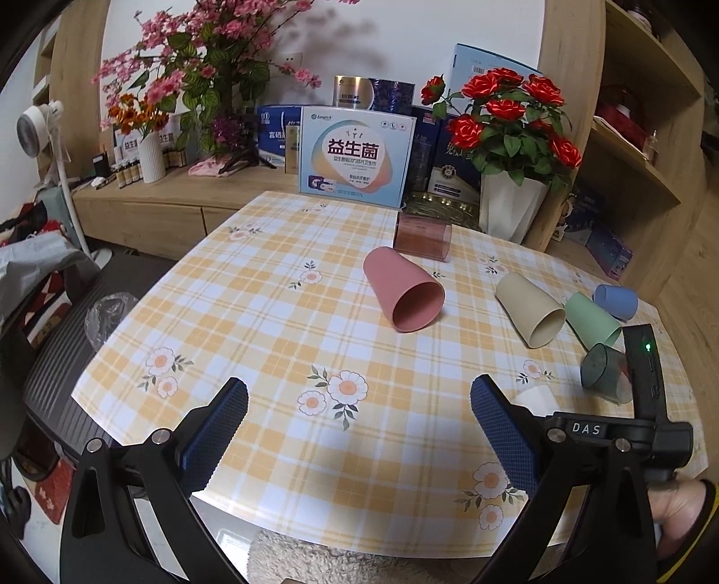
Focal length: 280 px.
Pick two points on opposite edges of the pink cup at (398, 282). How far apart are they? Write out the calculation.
True size ~ 11.8 cm
Edge pixels: (373, 250), (430, 322)
Size in the image = sqrt((430 - 373)**2 + (322 - 250)**2) = 92 px
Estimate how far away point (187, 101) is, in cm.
63.7
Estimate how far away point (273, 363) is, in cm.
27.6
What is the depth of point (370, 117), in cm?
53.5
